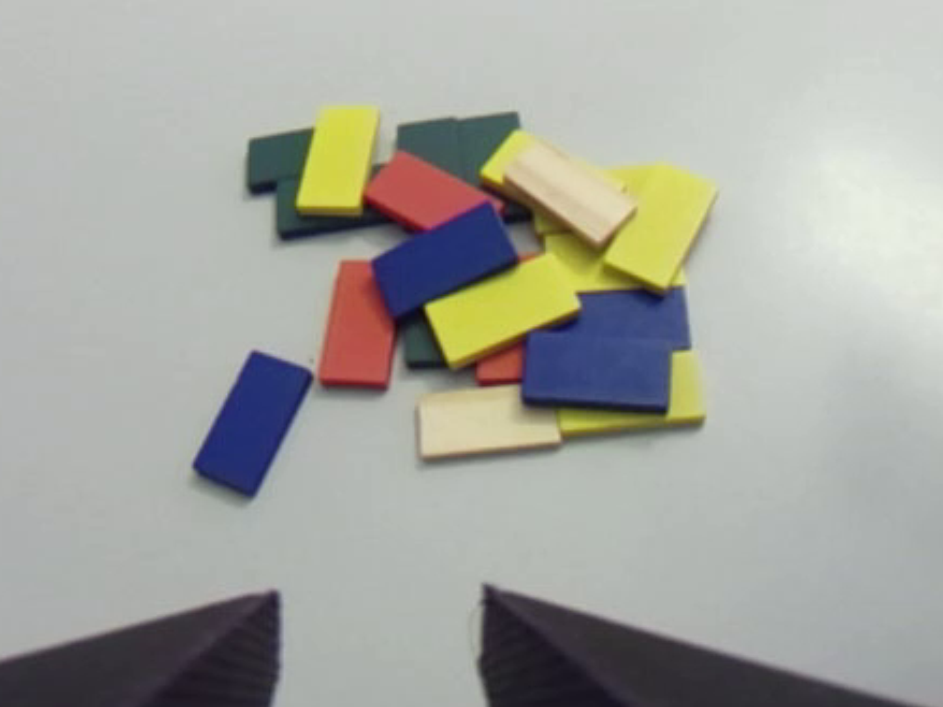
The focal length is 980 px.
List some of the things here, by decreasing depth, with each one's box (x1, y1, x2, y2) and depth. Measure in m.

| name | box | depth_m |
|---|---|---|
| dark green wooden block | [245, 129, 314, 196] | 0.335 |
| yellow wooden block | [294, 105, 378, 215] | 0.318 |
| red wooden block | [365, 150, 492, 232] | 0.310 |
| red wooden block | [318, 260, 397, 391] | 0.295 |
| blue wooden block | [193, 350, 311, 496] | 0.292 |
| blue wooden block | [372, 206, 518, 320] | 0.289 |
| yellow wooden block | [604, 165, 715, 292] | 0.288 |
| beige wooden block | [505, 138, 638, 247] | 0.288 |
| yellow wooden block | [425, 254, 578, 367] | 0.285 |
| blue wooden block | [561, 288, 692, 350] | 0.279 |
| yellow wooden block | [417, 385, 561, 460] | 0.278 |
| blue wooden block | [520, 329, 672, 415] | 0.274 |
| yellow wooden block | [558, 350, 707, 438] | 0.267 |

